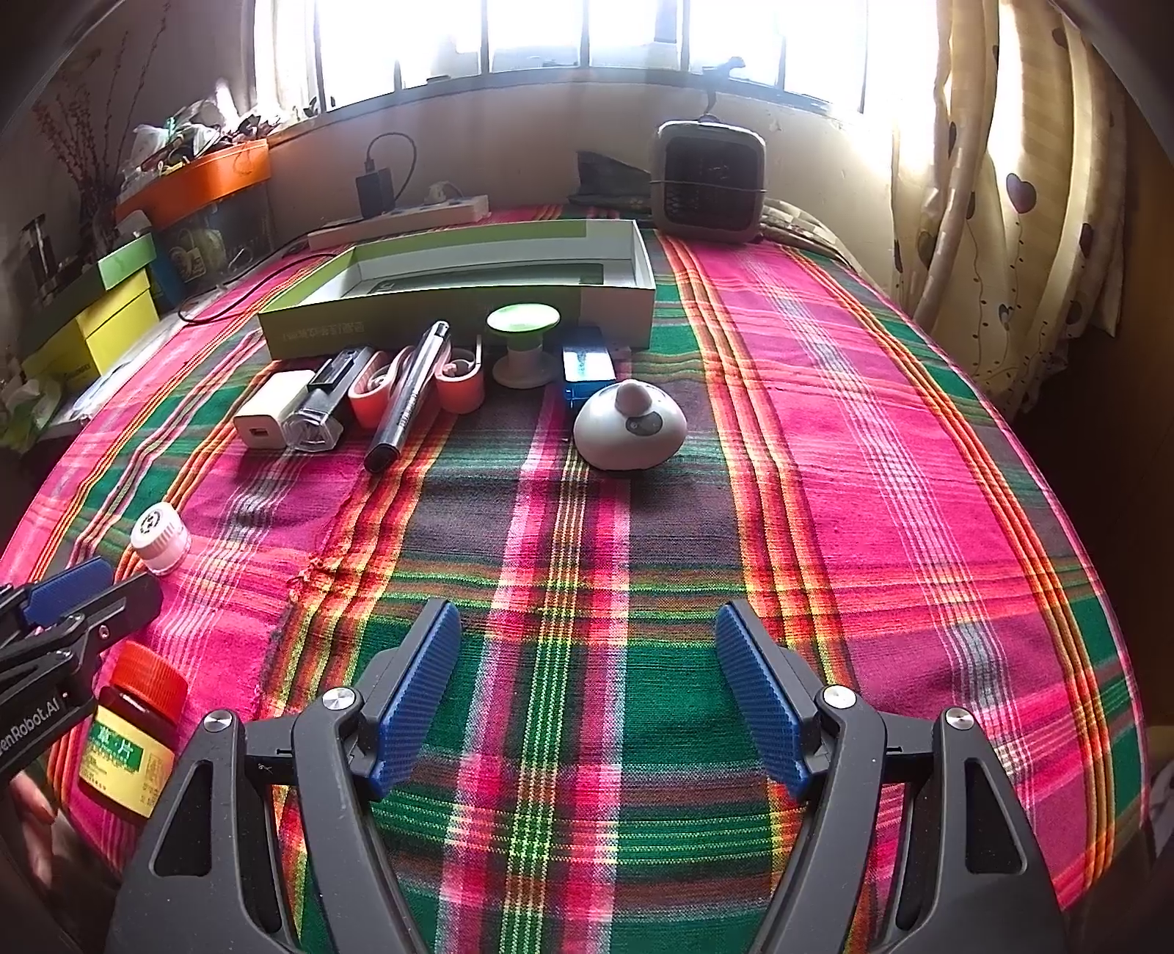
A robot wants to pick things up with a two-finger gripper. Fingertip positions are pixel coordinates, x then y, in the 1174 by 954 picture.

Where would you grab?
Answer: [[544, 420], [717, 454]]

